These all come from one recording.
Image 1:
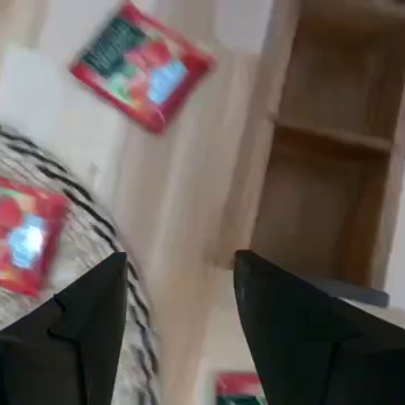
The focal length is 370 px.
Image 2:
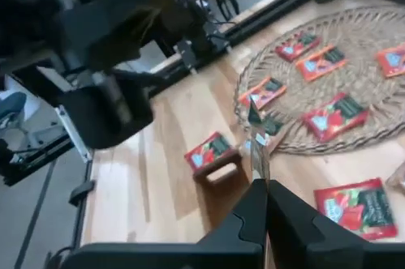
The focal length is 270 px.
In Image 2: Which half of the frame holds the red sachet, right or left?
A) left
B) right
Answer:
B)
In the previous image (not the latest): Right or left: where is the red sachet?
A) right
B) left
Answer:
B)
